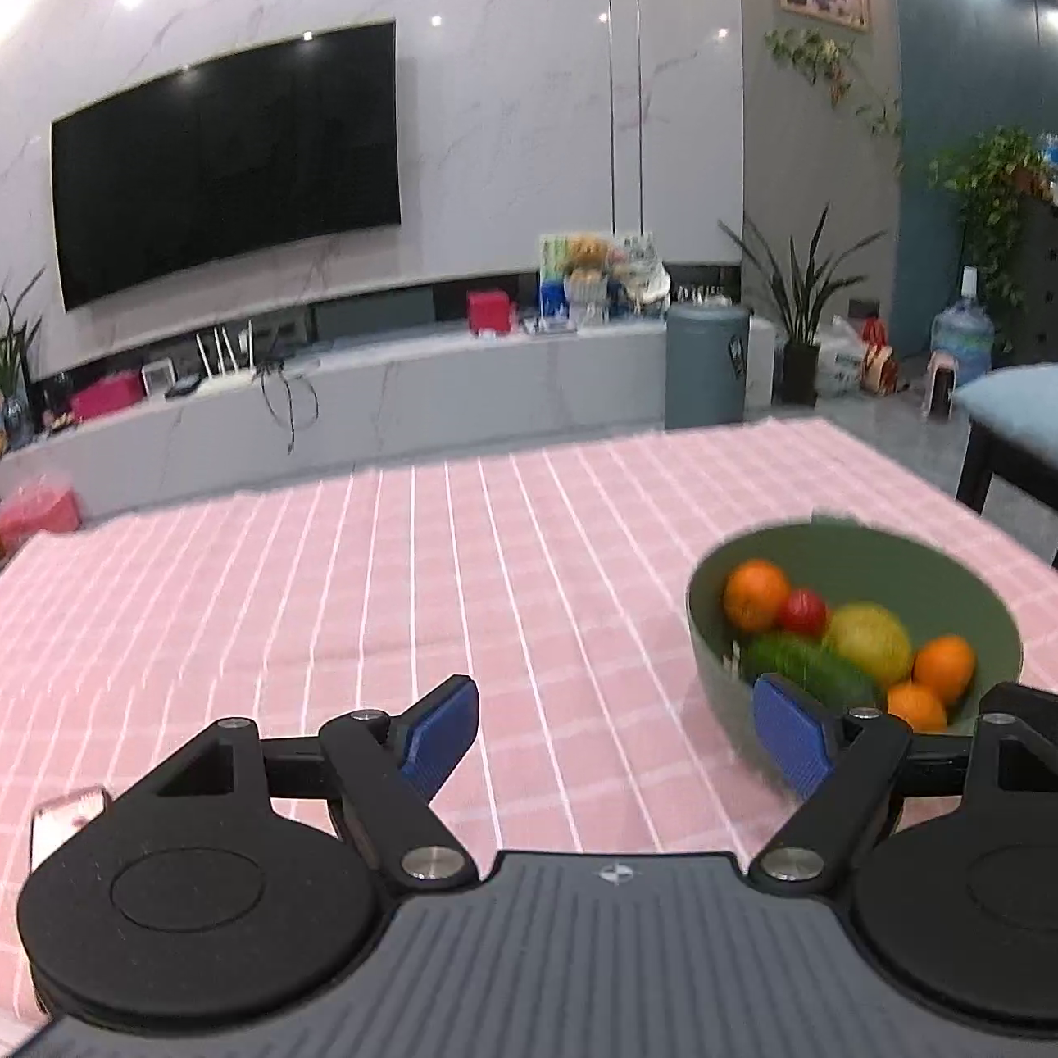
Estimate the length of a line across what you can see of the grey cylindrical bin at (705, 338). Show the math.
True size ≈ 23.6 cm
Edges: (666, 366), (746, 367)
Apparent size = sqrt((746 - 666)^2 + (367 - 366)^2) = 80 px
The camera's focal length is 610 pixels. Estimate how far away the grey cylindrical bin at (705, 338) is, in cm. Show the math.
Distance from the camera = focal length * true size / apparent size = 610 * 23.6 / 80 = 179.9 cm
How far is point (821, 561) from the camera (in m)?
0.403
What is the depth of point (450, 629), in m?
0.436
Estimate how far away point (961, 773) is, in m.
0.086
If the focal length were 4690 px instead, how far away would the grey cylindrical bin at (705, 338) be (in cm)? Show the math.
Distance from the camera = focal length * true size / apparent size = 4690 * 23.6 / 80 = 1383.5 cm
